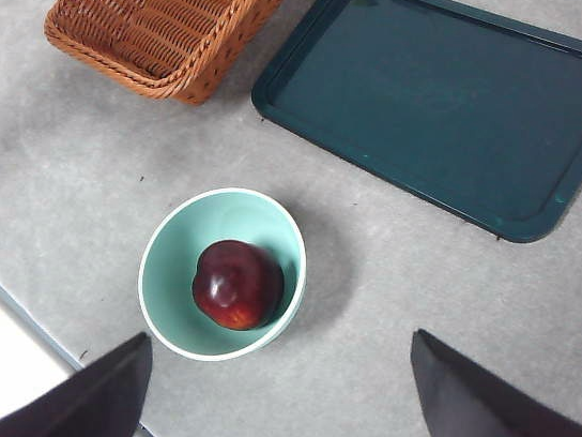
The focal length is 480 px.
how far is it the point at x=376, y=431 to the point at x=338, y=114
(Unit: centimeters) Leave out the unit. 24.4
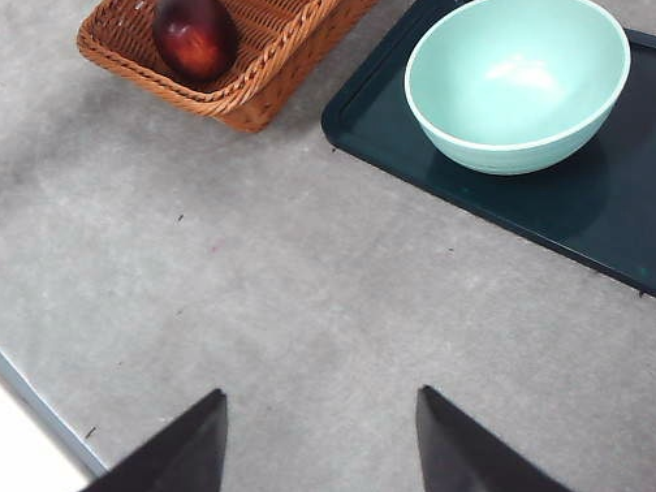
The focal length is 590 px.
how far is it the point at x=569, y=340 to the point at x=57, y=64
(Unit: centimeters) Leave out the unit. 51.6
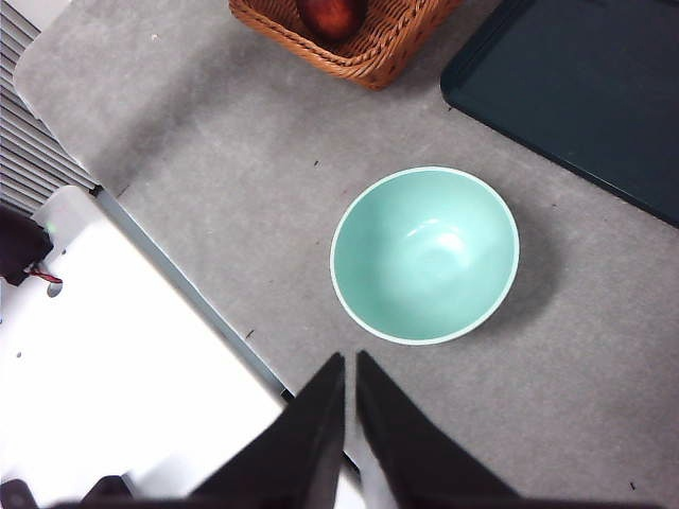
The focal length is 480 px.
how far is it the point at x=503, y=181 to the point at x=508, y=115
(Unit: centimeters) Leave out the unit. 5.6
